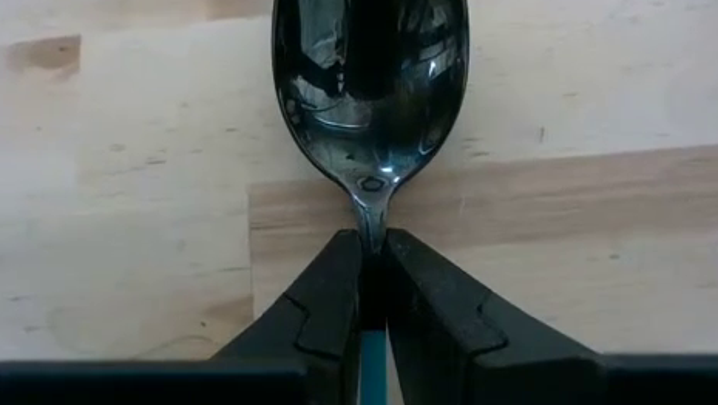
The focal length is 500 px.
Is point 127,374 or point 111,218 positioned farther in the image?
point 111,218

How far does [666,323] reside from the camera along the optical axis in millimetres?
125

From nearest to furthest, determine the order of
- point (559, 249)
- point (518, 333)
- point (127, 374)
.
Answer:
point (127, 374) < point (518, 333) < point (559, 249)

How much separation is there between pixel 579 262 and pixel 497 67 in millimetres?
53

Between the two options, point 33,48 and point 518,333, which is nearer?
point 518,333

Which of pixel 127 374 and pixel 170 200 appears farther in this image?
pixel 170 200

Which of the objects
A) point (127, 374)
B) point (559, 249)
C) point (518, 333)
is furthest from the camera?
point (559, 249)

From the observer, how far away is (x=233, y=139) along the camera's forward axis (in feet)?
0.431

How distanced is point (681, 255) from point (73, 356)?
0.503 ft

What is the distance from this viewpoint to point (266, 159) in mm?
131

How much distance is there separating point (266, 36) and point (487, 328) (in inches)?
3.92

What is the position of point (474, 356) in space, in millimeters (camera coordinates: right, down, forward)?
(14, 19, 65)

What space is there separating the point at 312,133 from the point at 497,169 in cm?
5.0

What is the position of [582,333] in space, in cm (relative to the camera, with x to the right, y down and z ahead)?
(5.3, 3.1, 12.5)

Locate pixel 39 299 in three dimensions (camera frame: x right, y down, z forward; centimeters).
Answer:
(-8.3, 2.5, 12.8)

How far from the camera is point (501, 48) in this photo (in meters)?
0.133

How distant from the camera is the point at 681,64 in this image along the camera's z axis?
131 millimetres

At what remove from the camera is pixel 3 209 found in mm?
130

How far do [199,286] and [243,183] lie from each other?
0.093ft

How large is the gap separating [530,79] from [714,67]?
0.047m

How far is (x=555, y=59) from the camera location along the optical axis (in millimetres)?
132

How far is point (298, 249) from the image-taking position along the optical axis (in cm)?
12.8

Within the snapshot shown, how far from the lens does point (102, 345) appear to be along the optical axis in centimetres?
12.6
